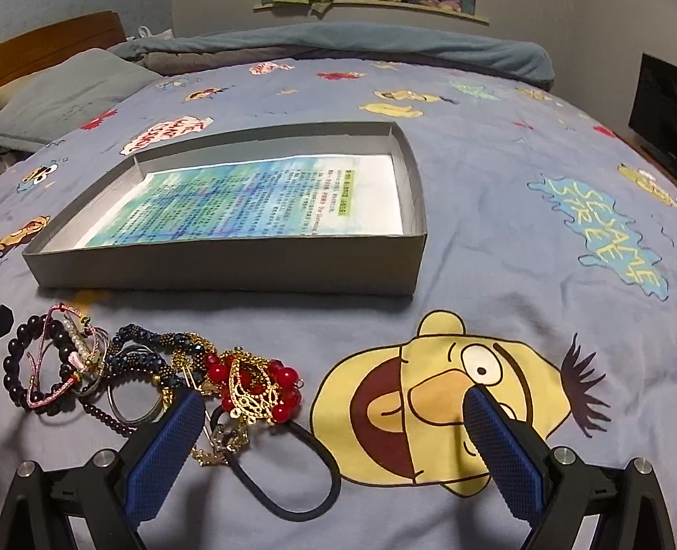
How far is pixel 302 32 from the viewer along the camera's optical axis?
3.111 ft

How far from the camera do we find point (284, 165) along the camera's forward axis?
0.286 m

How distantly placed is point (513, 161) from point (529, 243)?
160 mm

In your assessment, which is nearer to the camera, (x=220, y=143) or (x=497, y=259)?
(x=497, y=259)

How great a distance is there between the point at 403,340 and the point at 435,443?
0.050 meters

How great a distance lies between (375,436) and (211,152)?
0.998ft

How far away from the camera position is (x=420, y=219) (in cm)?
15.2

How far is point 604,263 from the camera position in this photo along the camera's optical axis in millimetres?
190

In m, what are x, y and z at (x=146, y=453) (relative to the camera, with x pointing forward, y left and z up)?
(0.061, 0.049, -0.044)

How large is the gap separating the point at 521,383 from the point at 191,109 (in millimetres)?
689

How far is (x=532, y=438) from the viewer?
6.9 cm

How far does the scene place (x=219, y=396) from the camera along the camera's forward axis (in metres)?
0.136

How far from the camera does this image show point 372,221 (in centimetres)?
20.6

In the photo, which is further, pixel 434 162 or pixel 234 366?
pixel 434 162

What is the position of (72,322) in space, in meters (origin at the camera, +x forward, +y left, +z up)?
(0.164, 0.184, -0.028)

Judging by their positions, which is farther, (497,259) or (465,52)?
(465,52)

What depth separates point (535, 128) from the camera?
1.429 ft

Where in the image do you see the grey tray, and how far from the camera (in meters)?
[231,268], 0.152 meters
